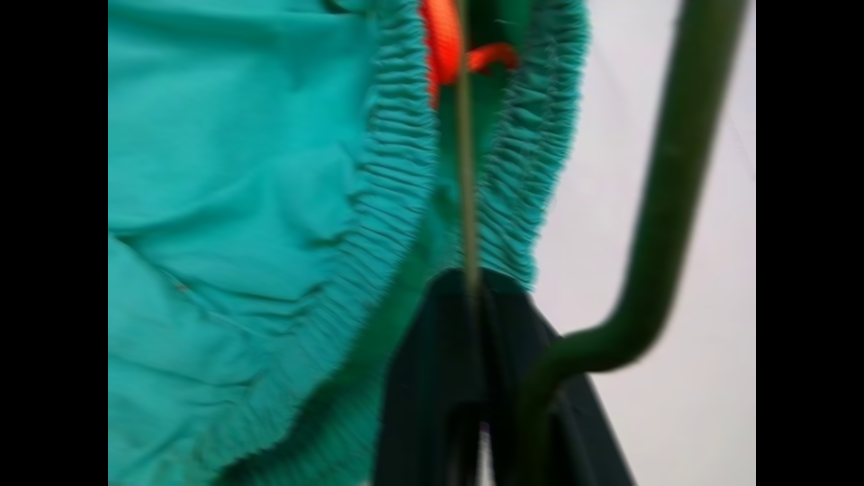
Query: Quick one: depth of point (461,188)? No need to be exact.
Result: About 8 cm.
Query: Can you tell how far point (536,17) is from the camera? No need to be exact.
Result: Maybe 11 cm.
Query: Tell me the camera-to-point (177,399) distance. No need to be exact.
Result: 9 cm from the camera.
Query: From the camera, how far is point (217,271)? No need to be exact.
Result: Approximately 10 cm.
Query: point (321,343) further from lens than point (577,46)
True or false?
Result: False
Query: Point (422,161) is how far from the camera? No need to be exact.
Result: I'd say 10 cm.
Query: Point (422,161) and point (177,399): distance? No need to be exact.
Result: Straight line: 8 cm.
